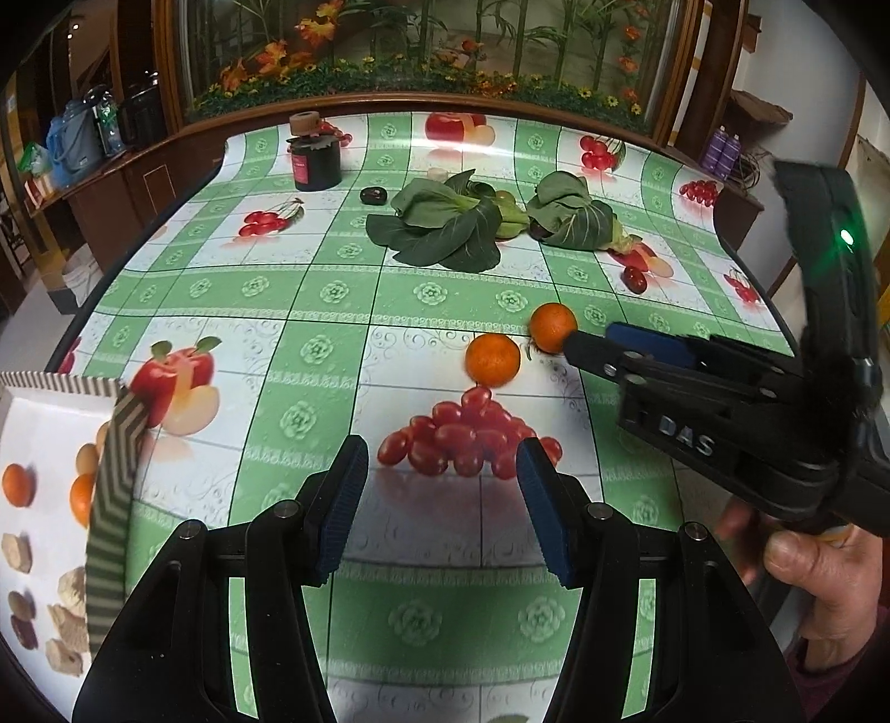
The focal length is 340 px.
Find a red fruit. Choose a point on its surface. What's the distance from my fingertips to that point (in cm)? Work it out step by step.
Where the fingertips would meet: pixel (440, 452), depth ≈ 13.1 cm
Red fruit: pixel (394, 447), depth ≈ 17.1 cm
Forward = object depth - fingertip depth = 17.1 - 13.1 = 4.0 cm
Right of the fingertips ≈ -2.4 cm
Down from the fingertips ≈ 0.9 cm
Distance = √(forward² + right² + down²) = √(4.0² + (-2.4)² + 0.9²) = 4.8 cm
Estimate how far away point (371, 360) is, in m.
0.203
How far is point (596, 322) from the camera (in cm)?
24.1
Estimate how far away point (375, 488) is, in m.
0.158
